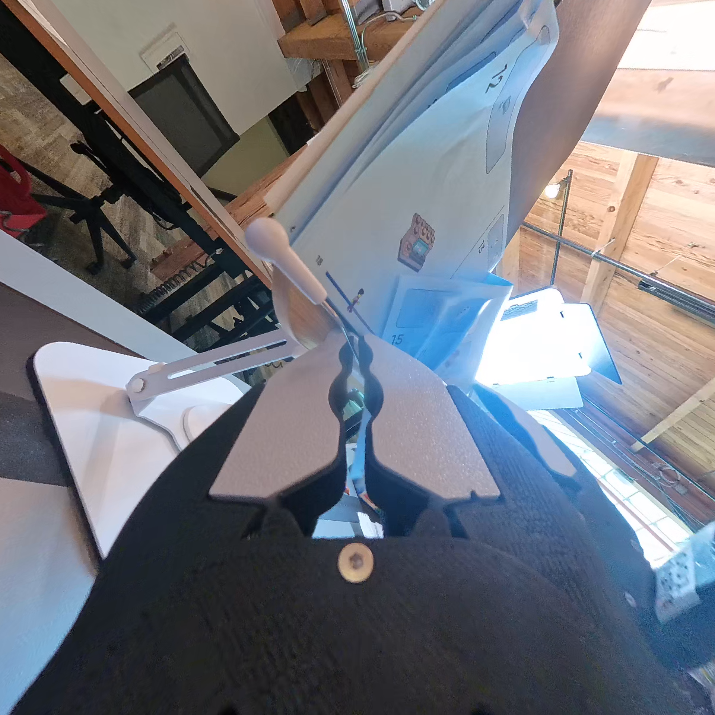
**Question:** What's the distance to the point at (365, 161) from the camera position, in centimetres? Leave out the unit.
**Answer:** 9.5

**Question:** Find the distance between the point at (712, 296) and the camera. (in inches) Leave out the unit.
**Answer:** 94.3

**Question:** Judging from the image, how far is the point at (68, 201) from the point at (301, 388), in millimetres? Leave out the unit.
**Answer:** 2154

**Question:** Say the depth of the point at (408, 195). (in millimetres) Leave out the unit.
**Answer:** 118

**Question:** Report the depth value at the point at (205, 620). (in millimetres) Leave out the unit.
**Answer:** 43

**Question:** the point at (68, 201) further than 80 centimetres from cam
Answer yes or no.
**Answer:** Yes.

